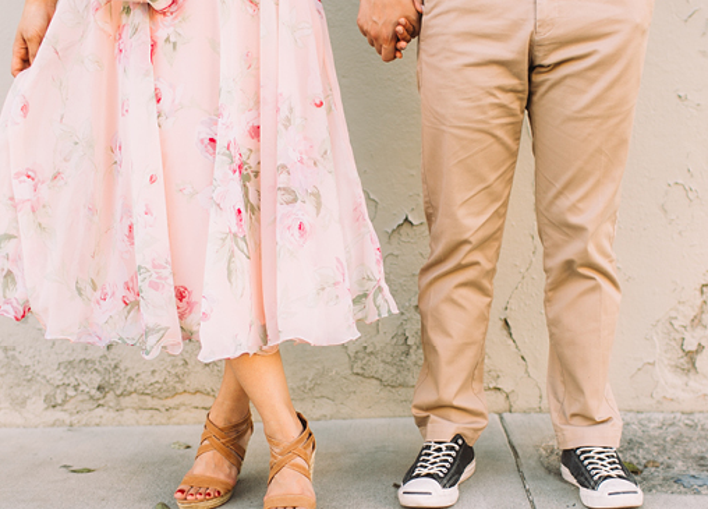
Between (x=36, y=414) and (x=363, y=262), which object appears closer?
(x=363, y=262)

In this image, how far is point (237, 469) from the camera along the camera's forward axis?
1.74m

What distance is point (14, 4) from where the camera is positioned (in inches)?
85.2

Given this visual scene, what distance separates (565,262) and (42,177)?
1.09 metres

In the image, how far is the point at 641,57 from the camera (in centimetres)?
157

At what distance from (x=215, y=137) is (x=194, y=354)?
874mm

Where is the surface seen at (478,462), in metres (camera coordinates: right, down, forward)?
(0.30, 0.50, 1.82)

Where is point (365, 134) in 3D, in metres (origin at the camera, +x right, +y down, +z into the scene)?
(0.03, -0.32, 2.12)

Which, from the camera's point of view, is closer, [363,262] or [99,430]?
[363,262]

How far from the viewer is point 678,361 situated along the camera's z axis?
6.85ft

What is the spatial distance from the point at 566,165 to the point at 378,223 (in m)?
0.66

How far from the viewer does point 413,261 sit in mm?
2134

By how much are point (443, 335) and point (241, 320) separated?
0.46 metres

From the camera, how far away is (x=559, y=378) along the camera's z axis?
5.62 ft

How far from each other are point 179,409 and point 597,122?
1.39 m

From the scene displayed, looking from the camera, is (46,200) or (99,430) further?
(99,430)

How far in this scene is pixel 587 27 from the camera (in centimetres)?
150

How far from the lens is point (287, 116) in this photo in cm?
151

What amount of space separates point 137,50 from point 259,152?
0.95 ft

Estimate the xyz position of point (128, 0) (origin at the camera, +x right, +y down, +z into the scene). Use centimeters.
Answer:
(-41, -46, 148)

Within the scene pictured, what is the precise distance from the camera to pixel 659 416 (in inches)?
81.4
